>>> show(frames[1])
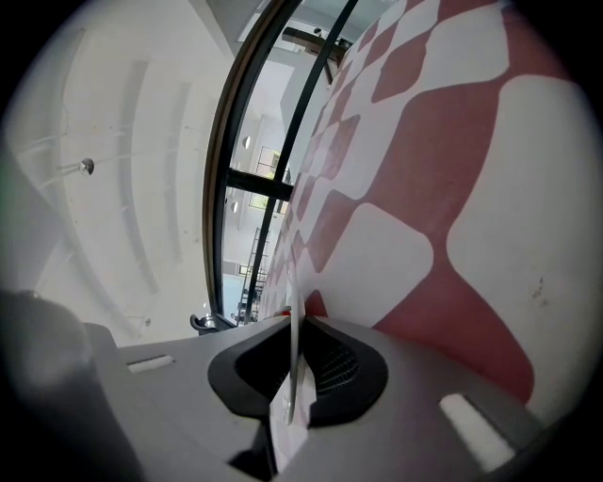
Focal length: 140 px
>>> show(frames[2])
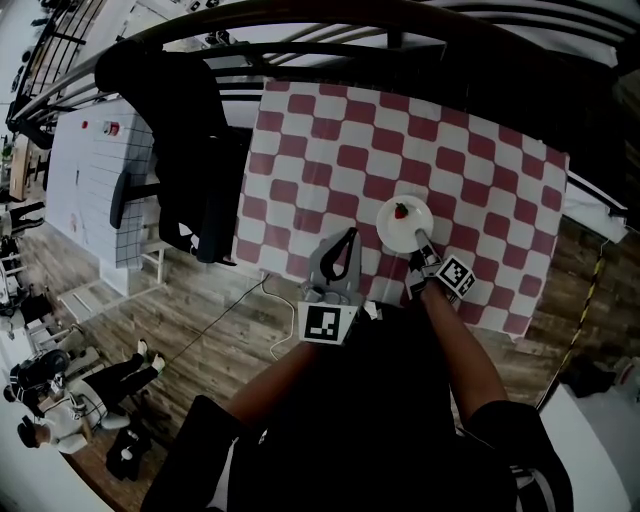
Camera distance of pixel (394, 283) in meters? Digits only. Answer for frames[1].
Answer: 0.063
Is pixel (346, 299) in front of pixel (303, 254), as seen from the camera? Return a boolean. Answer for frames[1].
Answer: True
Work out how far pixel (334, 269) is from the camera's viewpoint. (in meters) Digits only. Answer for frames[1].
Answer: 0.121
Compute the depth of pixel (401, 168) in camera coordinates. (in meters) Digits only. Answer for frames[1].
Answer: 0.068
